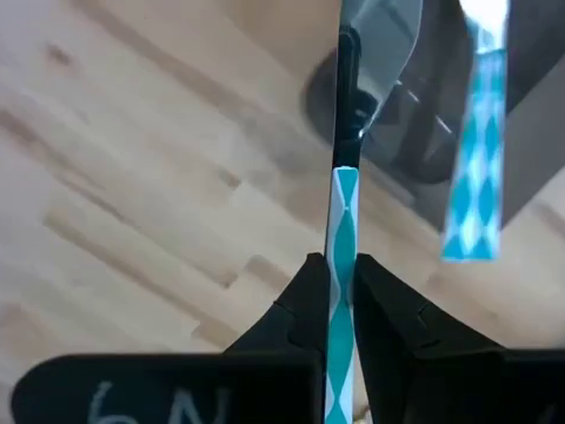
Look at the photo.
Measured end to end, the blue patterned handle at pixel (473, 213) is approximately 12 cm.
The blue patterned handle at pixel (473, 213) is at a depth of 21 cm.
